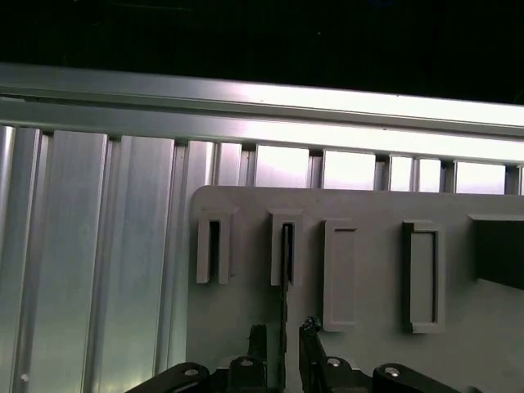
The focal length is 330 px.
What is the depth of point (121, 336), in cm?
18.3
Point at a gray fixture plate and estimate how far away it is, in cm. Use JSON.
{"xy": [477, 347], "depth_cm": 18.1}
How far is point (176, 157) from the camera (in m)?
0.188
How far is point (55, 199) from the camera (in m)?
0.185
